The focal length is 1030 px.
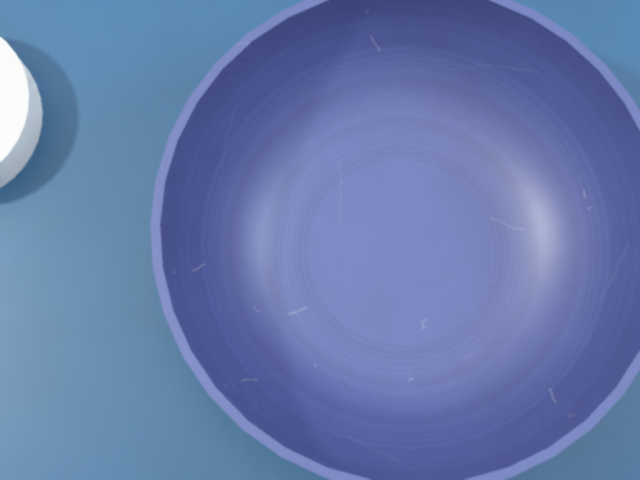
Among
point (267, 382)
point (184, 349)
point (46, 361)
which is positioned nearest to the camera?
point (184, 349)

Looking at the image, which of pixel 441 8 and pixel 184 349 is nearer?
pixel 184 349

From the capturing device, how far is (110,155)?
14.71 inches

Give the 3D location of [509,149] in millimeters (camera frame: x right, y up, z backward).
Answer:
(67, 32, -364)

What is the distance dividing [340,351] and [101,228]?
0.316 feet

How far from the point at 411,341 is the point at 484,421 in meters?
0.039

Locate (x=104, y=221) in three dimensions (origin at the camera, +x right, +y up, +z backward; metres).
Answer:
(-0.077, 0.007, -0.369)

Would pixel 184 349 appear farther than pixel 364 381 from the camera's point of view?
No

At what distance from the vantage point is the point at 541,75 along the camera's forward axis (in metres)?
0.348

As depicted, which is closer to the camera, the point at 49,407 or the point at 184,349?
the point at 184,349

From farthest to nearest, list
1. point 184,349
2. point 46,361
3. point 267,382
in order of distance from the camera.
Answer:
point 46,361 → point 267,382 → point 184,349

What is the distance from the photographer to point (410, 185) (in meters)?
0.368

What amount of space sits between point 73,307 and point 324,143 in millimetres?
106

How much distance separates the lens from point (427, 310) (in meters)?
0.360

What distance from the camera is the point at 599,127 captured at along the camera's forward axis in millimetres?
341

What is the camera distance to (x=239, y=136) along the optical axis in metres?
0.351

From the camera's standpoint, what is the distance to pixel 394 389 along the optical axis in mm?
350

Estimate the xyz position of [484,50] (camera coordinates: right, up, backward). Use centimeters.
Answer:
(5.6, 6.5, -35.2)

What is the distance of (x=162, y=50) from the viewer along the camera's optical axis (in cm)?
38.1

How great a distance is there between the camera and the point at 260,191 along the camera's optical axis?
0.360 meters

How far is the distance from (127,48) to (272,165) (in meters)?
0.073

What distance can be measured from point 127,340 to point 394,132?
12.1 centimetres

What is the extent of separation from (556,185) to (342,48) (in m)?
0.088
